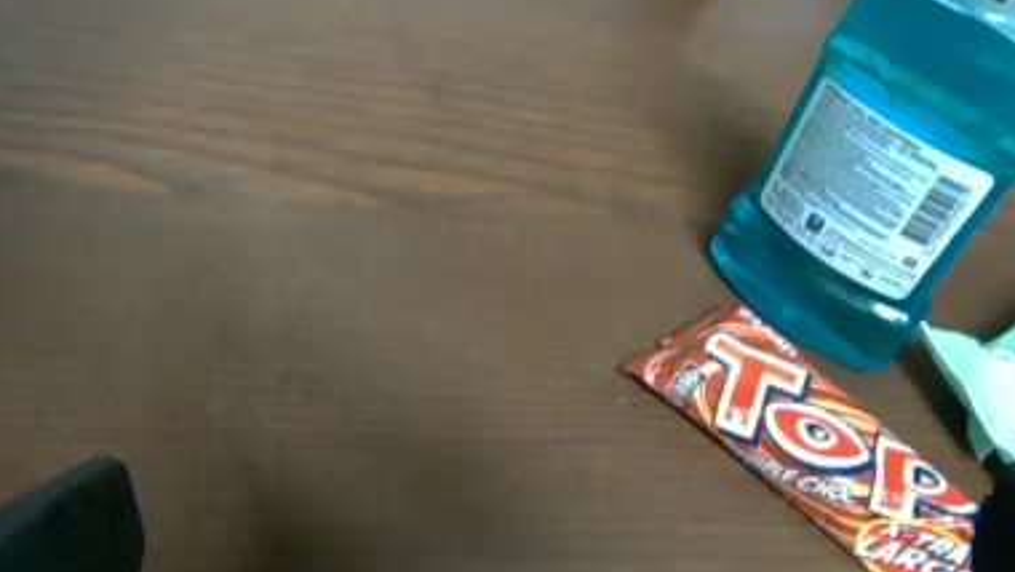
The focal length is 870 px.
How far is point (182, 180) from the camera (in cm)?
30.1
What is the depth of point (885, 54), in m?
0.247
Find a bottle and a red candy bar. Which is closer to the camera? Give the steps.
Bottle: pixel (949, 84), depth ≈ 23.8 cm
Red candy bar: pixel (722, 372), depth ≈ 27.2 cm
Depths: 23.8 < 27.2
Closer: bottle
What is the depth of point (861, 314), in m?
0.291
